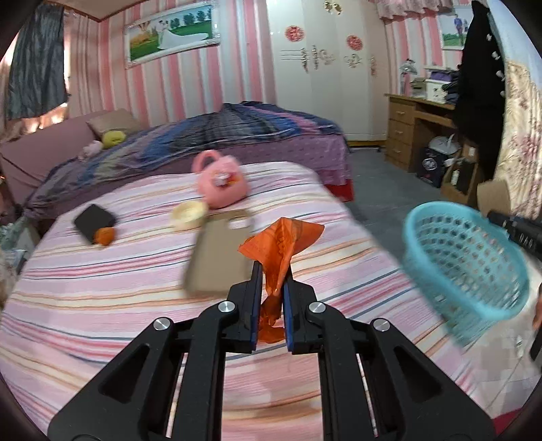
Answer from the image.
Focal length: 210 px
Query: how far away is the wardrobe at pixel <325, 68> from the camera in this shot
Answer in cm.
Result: 187
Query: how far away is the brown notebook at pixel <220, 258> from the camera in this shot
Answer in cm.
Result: 24
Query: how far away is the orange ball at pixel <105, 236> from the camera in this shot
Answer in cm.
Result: 27
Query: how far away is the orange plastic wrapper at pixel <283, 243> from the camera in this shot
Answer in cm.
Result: 11
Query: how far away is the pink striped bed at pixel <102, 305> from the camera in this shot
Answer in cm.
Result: 18
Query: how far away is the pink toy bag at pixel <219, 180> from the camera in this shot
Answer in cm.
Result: 31
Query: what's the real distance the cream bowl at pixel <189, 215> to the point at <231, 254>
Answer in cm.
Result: 13
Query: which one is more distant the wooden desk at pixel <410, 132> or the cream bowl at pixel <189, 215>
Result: wooden desk
